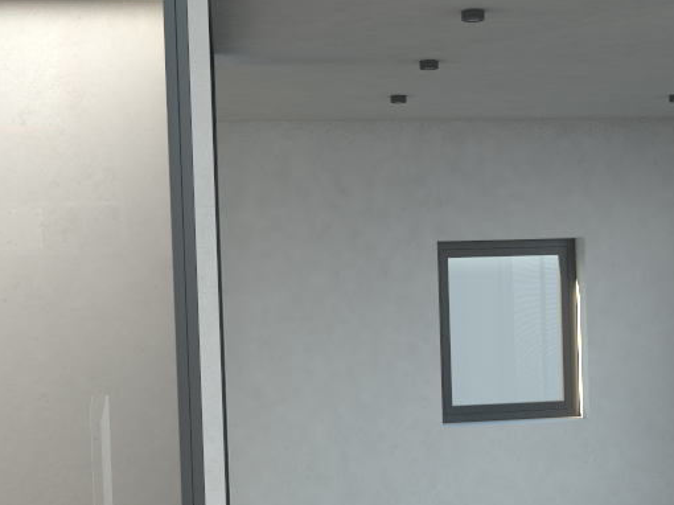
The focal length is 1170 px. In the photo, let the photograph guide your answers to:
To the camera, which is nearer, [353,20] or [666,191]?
[353,20]

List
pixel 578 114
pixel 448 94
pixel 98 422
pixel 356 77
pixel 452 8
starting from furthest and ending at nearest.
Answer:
pixel 578 114, pixel 448 94, pixel 356 77, pixel 452 8, pixel 98 422

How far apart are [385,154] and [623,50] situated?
220 centimetres

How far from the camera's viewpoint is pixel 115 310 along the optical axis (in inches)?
118

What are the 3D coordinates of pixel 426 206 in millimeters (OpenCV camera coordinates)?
(523, -266, 6858)

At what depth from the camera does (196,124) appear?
119 inches

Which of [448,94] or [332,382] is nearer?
[448,94]

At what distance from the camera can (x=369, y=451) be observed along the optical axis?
22.3 feet

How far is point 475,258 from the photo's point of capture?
7091 millimetres

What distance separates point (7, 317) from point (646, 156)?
489 cm

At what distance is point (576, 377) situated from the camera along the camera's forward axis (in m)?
7.11

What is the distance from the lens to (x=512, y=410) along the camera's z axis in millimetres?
7070

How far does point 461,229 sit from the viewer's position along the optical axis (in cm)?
687

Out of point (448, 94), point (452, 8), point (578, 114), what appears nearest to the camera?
point (452, 8)

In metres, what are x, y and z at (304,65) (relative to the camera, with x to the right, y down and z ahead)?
(-0.13, -0.80, 5.09)

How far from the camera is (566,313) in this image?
23.4 feet

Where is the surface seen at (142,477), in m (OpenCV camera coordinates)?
(-0.49, 0.57, 2.98)

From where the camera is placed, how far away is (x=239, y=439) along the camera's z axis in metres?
6.72

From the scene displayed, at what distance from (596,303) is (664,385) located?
66cm

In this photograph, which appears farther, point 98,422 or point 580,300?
point 580,300

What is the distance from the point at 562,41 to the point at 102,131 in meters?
2.29

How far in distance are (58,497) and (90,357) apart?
36 cm

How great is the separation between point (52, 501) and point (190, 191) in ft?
2.78
